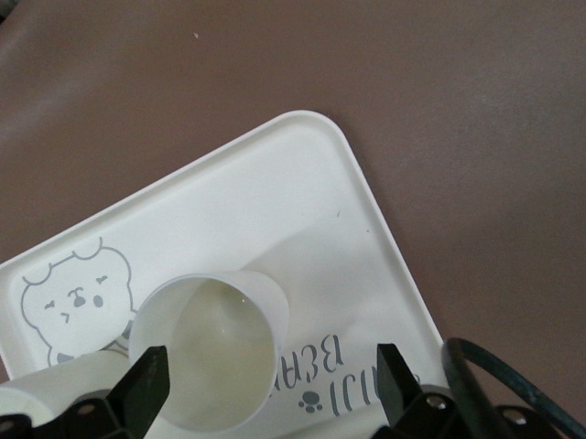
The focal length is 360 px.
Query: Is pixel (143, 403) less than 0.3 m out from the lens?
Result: yes
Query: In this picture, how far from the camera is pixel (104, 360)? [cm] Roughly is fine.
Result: I'd say 25 cm.
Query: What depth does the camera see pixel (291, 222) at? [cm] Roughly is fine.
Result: Approximately 25 cm.
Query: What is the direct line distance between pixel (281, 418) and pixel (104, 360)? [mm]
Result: That's roughly 131 mm.
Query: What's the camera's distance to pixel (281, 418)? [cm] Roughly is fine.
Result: 25 cm.
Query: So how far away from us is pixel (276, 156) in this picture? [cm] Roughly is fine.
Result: It's 25 cm away.
